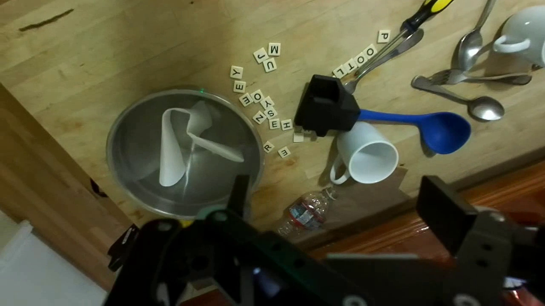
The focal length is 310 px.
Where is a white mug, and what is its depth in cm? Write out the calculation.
Location: (369, 165)
Endpoints: (364, 122), (364, 183)
Span in pixels = 183 - 122 = 61 px
Physical span ≈ 10.6 cm
Distance = focal length · physical span / span in pixels = 310 · 10.6 / 61 = 53.9 cm
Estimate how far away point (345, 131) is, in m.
0.52
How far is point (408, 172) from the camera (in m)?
0.64
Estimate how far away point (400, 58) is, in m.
0.52
